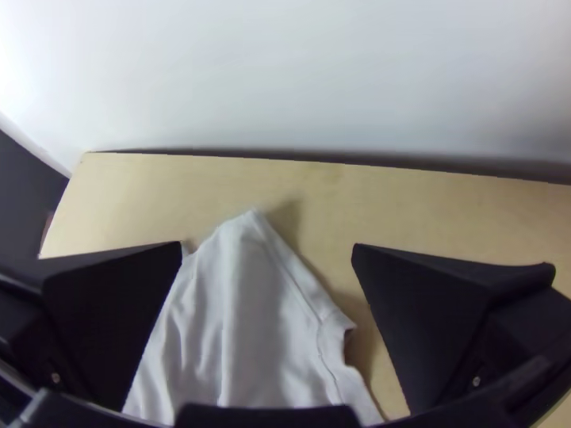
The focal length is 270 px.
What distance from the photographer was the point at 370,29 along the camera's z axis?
14.4 cm

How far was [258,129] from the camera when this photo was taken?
287 mm

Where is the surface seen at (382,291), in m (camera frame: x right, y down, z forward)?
(0.034, 0.028, 0.089)

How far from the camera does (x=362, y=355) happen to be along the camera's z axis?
0.178 meters

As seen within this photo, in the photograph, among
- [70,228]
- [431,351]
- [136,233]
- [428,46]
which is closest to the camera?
[431,351]

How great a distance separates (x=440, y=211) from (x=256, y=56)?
194mm

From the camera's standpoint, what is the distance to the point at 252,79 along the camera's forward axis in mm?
218

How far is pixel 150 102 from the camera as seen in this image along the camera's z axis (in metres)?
0.283

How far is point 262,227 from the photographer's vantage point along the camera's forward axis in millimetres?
227

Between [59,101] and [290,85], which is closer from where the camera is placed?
[290,85]

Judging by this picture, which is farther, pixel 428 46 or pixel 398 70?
pixel 398 70

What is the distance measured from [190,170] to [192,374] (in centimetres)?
23.6

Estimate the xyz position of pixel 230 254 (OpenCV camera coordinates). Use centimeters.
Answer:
(-4.5, 3.5, 22.3)

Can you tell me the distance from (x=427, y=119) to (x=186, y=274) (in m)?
0.265

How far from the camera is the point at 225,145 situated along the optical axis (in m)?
0.335

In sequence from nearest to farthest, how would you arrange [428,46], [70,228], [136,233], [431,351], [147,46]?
[431,351]
[428,46]
[147,46]
[136,233]
[70,228]

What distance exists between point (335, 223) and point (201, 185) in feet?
0.536

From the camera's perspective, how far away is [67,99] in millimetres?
309

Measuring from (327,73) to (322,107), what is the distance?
4.1cm

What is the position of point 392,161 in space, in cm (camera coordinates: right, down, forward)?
(11.5, -5.3, 27.1)

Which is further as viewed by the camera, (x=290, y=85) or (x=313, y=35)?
(x=290, y=85)

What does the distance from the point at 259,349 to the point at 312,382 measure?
5.0 centimetres

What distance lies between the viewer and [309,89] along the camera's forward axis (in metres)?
0.213
